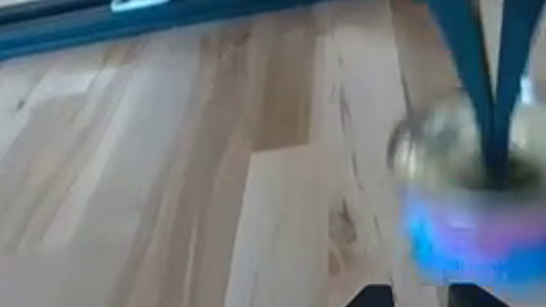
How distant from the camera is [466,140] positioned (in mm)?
268

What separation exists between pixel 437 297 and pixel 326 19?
30.1cm

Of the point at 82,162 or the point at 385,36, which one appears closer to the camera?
the point at 82,162

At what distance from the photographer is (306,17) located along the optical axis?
52.4cm

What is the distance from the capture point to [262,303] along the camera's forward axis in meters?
0.279

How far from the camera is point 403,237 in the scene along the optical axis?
0.951ft

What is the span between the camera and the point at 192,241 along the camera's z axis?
32.7 cm

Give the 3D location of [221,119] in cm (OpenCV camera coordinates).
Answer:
(-3.0, -2.0, 42.0)

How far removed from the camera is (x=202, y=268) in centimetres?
30.8

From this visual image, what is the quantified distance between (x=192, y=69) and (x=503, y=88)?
28.6 centimetres

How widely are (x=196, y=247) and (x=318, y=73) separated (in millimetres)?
166

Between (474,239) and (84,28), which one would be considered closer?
(474,239)

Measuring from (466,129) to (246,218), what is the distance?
11.6 cm

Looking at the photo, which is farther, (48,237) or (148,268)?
(48,237)

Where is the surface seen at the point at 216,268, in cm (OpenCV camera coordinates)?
(-2.4, 5.2, 30.6)

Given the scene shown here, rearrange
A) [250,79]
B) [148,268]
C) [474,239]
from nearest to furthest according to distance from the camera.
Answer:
[474,239], [148,268], [250,79]

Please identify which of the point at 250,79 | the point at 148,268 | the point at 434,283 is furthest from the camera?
the point at 250,79

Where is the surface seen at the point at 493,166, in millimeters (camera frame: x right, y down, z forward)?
(85, 5, 252)

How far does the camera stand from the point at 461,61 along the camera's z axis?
24.8 cm

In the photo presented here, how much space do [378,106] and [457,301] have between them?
300 mm

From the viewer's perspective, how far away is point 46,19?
595 mm

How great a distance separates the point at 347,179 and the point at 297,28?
0.203m

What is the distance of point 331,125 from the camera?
384 mm
